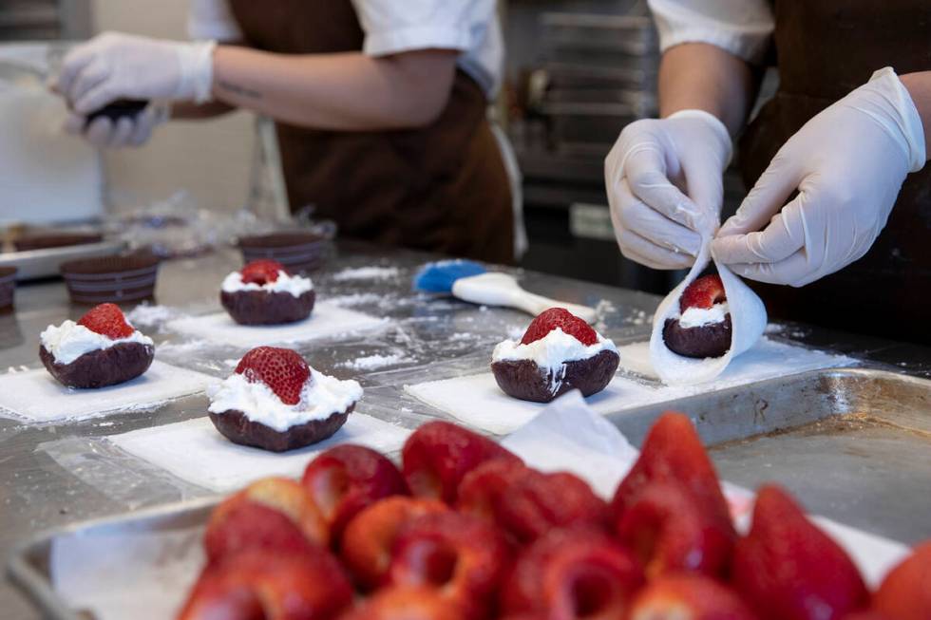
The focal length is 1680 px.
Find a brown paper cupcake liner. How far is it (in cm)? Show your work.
Pixel: (110, 278)
Opposite edges: (65, 281), (157, 274)
Size in the image = √((157 − 65)² + (281 − 274)²) = 92 px
Actual size ≈ 7.0 cm
Depth = focal length × actual size ÷ size in the image = 1680 × 7.0 ÷ 92 = 127.8 cm
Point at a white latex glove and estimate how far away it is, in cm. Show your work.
Pixel: (827, 187)
Opposite edges: (746, 276), (909, 96)
Size in the image = √((909 − 746)² + (276 − 96)²) = 243 px
Actual size ≈ 14.2 cm
Depth = focal length × actual size ÷ size in the image = 1680 × 14.2 ÷ 243 = 98.2 cm
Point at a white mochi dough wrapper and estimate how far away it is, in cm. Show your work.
Pixel: (739, 332)
Opposite edges: (661, 378), (747, 287)
Size in the image = √((747 − 661)² + (378 − 287)²) = 125 px
Actual size ≈ 7.4 cm
Depth = focal length × actual size ÷ size in the image = 1680 × 7.4 ÷ 125 = 99.5 cm
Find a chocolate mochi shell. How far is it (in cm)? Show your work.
Pixel: (273, 437)
Opposite edges: (218, 429), (345, 422)
Size in the image = √((345 − 218)² + (429 − 422)²) = 127 px
Actual size ≈ 6.6 cm
Depth = focal length × actual size ÷ size in the image = 1680 × 6.6 ÷ 127 = 87.3 cm
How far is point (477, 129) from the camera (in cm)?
159.3
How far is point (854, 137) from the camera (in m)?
0.97
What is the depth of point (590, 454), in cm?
76.4
